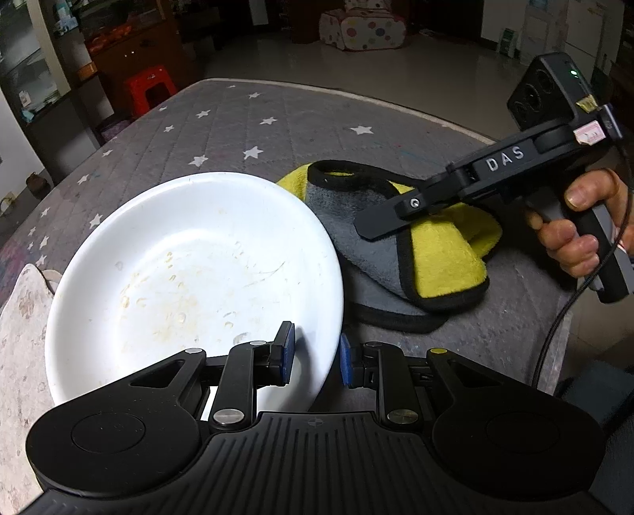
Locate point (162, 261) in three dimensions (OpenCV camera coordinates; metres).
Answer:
(-0.114, 0.000, 0.199)

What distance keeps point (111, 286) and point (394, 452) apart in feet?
0.710

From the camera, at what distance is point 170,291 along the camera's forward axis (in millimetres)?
187

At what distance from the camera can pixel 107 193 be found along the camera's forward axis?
11.78 inches

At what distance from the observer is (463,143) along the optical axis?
277 millimetres

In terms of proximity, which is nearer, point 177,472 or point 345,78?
point 177,472

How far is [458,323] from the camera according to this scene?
169 millimetres

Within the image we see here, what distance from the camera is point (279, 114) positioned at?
344 mm

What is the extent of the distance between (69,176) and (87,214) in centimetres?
17.8

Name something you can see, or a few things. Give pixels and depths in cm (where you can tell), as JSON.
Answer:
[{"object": "pale patterned mat", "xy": [20, 337]}, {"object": "grey star-patterned table", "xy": [246, 127], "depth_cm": 33.5}, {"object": "red stool", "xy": [149, 89], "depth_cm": 139.1}, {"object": "cloth", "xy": [444, 254], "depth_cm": 15.4}, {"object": "white bowl", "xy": [198, 269], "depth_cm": 19.3}]

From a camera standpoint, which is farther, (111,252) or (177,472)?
(111,252)

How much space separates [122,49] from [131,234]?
2.024m

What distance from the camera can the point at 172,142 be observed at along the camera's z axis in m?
0.344

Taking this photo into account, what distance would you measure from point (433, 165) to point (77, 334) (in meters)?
0.331

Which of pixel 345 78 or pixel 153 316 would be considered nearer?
pixel 153 316

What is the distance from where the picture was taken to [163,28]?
4.435 ft

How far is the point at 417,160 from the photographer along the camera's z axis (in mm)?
263

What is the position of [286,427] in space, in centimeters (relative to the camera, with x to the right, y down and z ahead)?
(-0.6, 3.6, 5.7)
